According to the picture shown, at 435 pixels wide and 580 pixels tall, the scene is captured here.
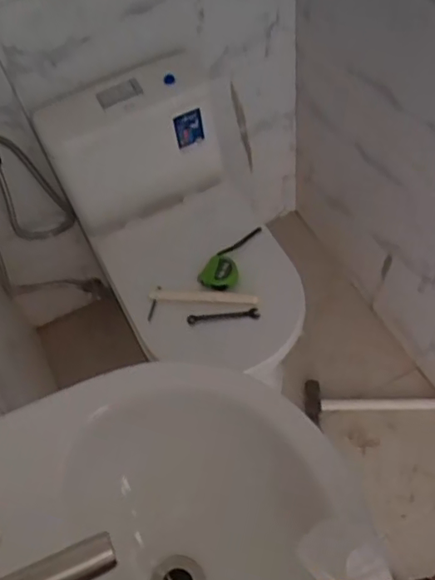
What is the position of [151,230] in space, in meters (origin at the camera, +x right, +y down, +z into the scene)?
(-0.152, -0.137, 1.401)

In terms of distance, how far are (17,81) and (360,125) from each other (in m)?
0.743

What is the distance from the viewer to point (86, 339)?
72.39 inches

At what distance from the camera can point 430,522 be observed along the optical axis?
1367 mm

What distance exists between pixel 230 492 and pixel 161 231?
0.888 m

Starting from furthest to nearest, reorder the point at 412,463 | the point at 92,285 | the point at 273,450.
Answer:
1. the point at 92,285
2. the point at 412,463
3. the point at 273,450

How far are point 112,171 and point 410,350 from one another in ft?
2.967

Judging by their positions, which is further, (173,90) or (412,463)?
(412,463)

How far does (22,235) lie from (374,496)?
1.109 m

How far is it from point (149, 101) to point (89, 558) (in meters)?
1.082

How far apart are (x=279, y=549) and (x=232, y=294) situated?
677 mm

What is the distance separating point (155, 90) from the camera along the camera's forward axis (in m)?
1.317

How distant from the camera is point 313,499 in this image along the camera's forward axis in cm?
58.6

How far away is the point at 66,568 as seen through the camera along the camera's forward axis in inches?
16.48

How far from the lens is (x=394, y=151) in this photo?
4.291ft

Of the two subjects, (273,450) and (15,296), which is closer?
(273,450)

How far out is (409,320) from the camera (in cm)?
155.6

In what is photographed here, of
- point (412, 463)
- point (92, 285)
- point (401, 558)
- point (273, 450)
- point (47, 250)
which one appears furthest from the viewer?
point (92, 285)

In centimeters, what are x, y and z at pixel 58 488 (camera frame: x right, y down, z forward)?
(-16.3, 20.4, 61.2)

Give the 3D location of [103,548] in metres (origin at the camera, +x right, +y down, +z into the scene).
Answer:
(-0.082, 0.185, 0.424)

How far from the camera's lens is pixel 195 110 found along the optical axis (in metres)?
1.353

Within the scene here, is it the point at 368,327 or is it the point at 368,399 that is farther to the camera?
the point at 368,327

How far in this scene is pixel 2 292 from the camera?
5.230 feet
